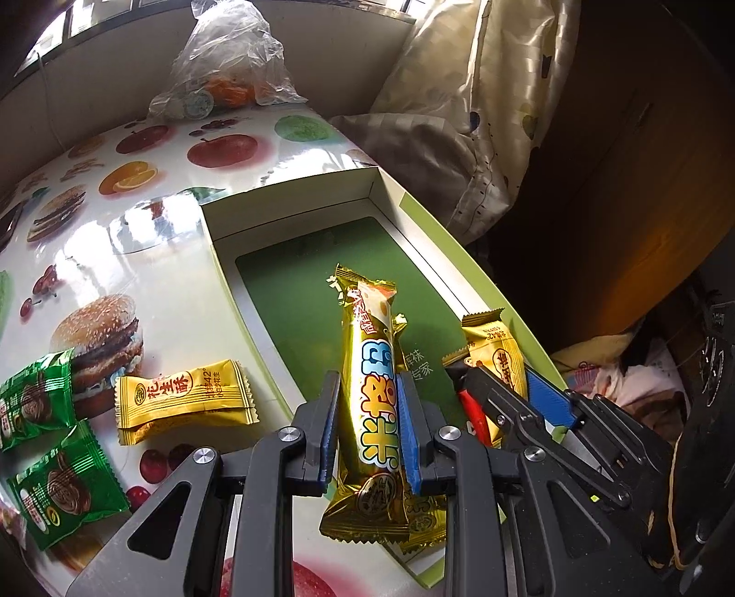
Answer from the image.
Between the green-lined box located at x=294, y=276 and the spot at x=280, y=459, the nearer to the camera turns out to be the spot at x=280, y=459.
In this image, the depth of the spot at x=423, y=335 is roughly 18.0 centimeters.
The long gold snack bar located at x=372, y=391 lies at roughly 10.7 centimeters from the camera.
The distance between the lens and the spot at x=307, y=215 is 21.0 centimeters.
